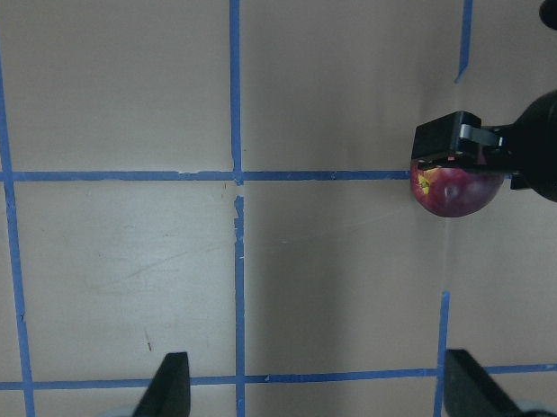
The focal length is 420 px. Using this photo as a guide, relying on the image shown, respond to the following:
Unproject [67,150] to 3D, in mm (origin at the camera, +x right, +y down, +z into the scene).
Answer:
(-220, -60, 435)

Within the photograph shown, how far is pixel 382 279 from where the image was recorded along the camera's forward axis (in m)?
0.48

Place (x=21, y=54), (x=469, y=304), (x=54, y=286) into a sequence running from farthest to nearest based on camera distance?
1. (x=469, y=304)
2. (x=54, y=286)
3. (x=21, y=54)

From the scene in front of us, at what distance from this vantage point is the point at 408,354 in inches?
19.48

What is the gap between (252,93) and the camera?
437mm

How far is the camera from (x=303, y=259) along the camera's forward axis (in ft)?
1.54

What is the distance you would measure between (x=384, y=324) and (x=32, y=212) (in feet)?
1.34

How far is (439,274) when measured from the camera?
0.48m

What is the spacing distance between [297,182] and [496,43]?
25.9 centimetres

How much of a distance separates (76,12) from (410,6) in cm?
33.8

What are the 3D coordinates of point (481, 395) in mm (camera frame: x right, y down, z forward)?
(56, 52, 115)

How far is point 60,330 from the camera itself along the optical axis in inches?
18.35

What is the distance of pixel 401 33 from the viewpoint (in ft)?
1.43

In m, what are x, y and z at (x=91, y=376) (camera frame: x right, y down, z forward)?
(-0.214, 0.192, 0.477)

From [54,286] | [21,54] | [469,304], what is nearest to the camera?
[21,54]

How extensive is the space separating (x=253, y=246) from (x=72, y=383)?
0.26 meters

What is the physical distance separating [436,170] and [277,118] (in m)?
0.17

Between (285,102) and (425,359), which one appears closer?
(285,102)

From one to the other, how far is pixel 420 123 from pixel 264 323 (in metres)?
0.28

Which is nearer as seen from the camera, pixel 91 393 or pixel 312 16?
pixel 312 16

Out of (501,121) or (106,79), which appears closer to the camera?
(106,79)

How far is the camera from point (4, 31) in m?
0.41

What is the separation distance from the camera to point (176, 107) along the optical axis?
435 mm
